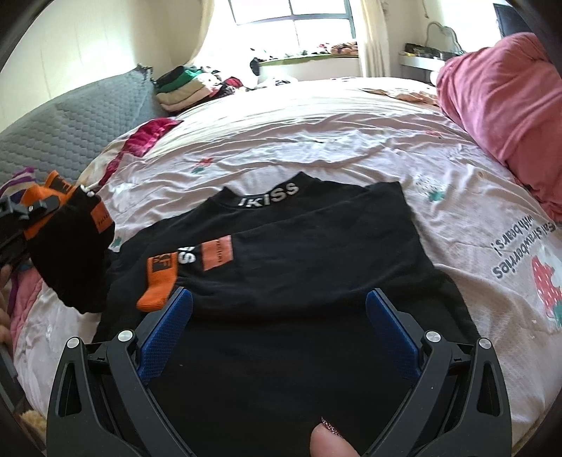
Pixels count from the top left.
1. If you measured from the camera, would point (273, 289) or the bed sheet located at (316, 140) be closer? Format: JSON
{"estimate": "point (273, 289)"}
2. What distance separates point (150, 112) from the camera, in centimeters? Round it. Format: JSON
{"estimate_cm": 129}
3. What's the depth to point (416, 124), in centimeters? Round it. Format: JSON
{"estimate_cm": 44}
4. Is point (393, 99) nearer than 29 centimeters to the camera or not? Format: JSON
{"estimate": false}
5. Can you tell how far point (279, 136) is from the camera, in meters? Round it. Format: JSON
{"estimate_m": 0.52}
